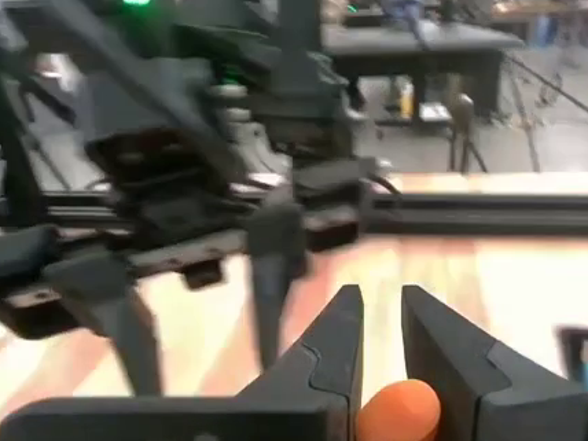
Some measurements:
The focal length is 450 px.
**Question:** Is the point at 563,54 in front of the point at 393,202, as seen from the camera? Reply YES or NO.
**Answer:** NO

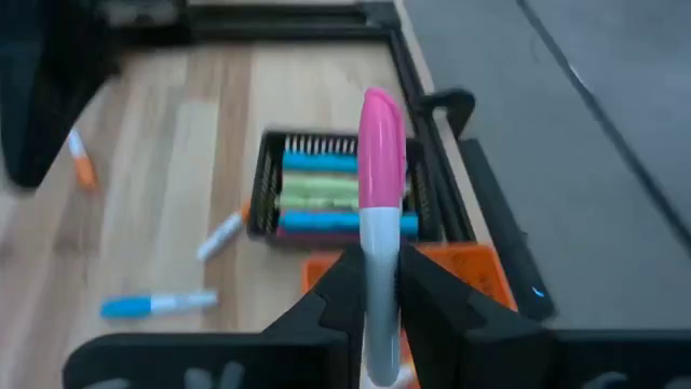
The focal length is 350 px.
**Question:** Is the point at 80,165 in front of the point at 445,65, as seen from the camera? Reply YES or NO.
**Answer:** YES

